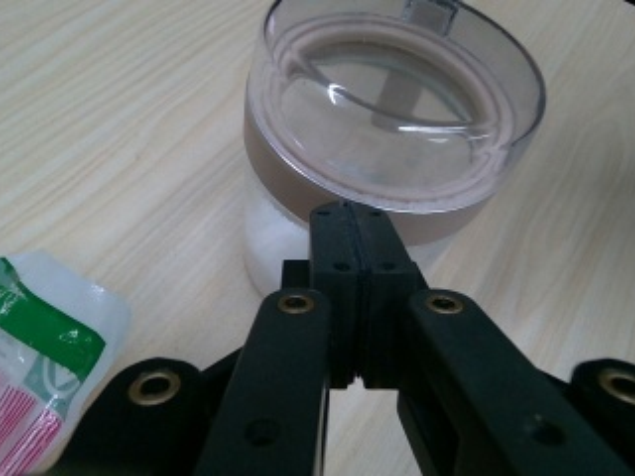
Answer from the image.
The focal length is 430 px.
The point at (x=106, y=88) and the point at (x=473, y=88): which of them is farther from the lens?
point at (x=106, y=88)
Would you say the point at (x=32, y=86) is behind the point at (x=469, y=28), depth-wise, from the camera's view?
Yes
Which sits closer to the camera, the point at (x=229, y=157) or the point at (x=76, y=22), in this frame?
point at (x=229, y=157)
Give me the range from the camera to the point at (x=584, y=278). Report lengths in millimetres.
220
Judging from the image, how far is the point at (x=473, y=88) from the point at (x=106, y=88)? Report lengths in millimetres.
196
